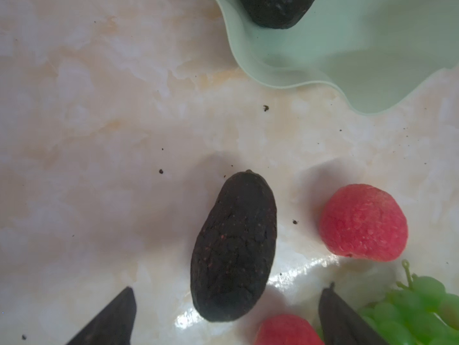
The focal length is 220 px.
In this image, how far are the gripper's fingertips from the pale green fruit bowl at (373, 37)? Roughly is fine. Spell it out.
two hundred twenty-eight millimetres

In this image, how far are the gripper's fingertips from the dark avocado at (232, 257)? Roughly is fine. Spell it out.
thirty-four millimetres

